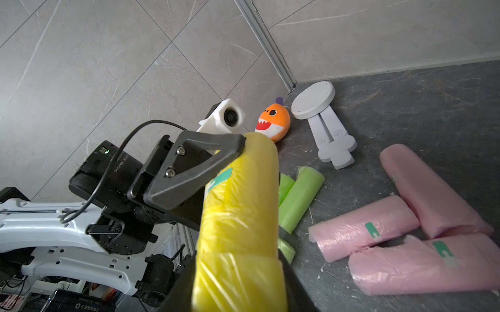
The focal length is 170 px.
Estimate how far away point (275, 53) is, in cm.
73.0
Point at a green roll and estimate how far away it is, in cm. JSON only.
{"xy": [294, 206], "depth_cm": 36.1}
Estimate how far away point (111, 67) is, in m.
0.54
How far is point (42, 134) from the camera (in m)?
0.51
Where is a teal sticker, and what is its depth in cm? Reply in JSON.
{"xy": [372, 230], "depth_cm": 24.6}
